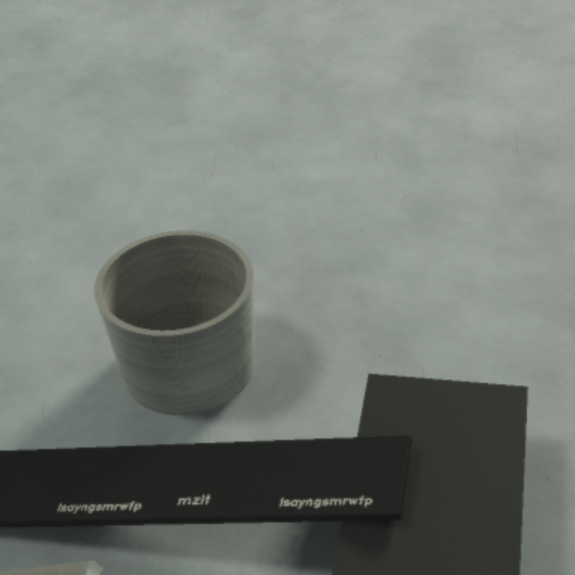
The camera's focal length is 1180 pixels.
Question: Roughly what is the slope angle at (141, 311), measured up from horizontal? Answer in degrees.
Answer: 86 degrees

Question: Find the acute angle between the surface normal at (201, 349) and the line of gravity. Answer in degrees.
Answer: 86 degrees

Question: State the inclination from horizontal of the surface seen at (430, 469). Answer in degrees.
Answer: 0 degrees

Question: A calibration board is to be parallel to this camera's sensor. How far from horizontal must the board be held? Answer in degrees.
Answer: 49 degrees

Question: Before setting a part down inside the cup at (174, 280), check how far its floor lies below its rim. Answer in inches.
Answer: 2.3 inches

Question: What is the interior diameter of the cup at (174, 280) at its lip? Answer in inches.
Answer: 2.9 inches

